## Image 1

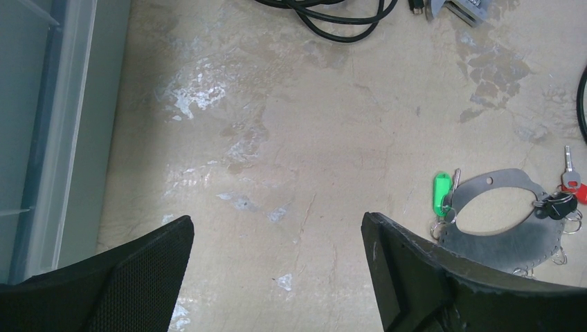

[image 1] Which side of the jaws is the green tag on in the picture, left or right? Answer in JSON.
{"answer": "right"}
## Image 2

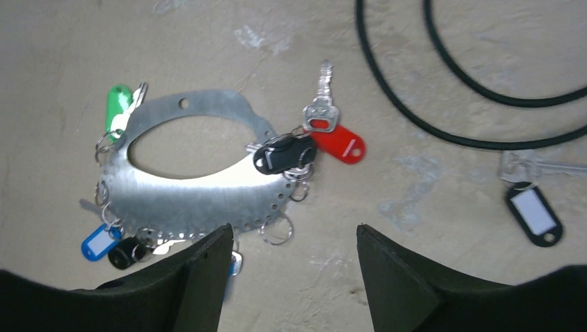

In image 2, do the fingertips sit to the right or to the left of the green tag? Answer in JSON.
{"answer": "right"}
